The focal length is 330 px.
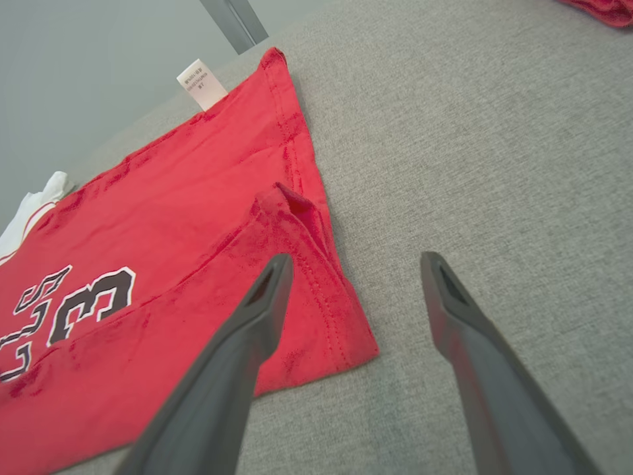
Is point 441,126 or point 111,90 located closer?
point 441,126

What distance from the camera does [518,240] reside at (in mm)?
127

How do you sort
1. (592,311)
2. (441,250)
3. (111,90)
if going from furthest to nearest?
(111,90)
(441,250)
(592,311)

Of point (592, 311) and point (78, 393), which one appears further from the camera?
point (78, 393)

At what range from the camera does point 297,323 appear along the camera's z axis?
0.487ft

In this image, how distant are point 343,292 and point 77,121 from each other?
30.65 inches

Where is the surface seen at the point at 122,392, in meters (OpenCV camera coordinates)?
(-0.101, 0.081, 0.174)

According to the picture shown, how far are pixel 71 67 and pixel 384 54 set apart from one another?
24.97 inches

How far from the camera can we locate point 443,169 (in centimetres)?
15.6

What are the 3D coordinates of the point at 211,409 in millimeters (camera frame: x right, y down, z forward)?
(-20, 34, 64)

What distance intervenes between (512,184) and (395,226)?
5.6 cm

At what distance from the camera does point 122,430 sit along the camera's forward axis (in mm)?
163

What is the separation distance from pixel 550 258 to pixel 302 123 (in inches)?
6.45

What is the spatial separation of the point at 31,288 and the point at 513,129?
0.375 metres

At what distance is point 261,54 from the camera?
33.0cm

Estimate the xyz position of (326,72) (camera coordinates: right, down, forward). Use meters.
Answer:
(0.008, -0.127, 0.246)

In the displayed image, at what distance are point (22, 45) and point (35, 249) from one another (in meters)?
0.458

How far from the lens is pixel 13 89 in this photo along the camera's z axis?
60.4 cm

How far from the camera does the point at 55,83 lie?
608 millimetres

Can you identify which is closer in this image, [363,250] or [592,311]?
[592,311]

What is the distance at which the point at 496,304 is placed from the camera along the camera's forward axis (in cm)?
12.1

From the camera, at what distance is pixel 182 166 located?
10.47 inches

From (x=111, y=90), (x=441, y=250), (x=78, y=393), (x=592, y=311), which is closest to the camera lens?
(x=592, y=311)
